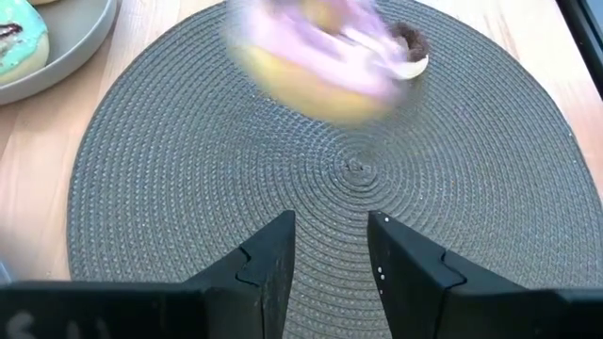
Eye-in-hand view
<question>If someone accidentally deleted half the image and the part of the grey plate at x=78, y=19 vanished, which half went, right or left?</question>
<answer>left</answer>
<question>If the camera had to dodge the grey plate at x=78, y=19, which way should it dodge, right or left?</question>
<answer>right</answer>
